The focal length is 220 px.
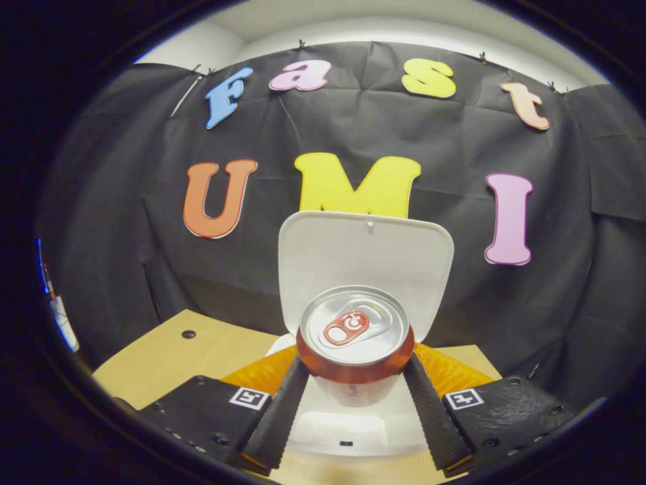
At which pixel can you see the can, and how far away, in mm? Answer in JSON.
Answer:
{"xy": [354, 334], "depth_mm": 99}

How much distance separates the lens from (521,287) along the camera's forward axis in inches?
17.39

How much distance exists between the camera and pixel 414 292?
22.0 cm

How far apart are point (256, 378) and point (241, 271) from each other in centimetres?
61.8

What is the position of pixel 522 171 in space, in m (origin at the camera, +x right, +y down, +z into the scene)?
(0.580, -0.261, 0.397)

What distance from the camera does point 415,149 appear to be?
0.516 metres

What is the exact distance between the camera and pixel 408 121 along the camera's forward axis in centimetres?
51.2

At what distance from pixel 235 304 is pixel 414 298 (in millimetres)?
656

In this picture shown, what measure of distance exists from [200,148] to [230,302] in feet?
2.208

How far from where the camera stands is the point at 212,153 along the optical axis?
66.2cm

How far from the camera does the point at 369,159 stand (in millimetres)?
547

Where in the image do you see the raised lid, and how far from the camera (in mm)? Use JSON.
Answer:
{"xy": [365, 250], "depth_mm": 219}

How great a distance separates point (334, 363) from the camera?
9.1cm

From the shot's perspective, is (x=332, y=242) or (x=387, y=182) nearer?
(x=332, y=242)

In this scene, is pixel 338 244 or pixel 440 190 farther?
pixel 440 190

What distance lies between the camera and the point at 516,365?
44.5 cm

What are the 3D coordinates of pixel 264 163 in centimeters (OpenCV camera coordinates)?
(-19.6, -28.3, 62.6)

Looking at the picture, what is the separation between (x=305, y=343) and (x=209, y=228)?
2.297 feet
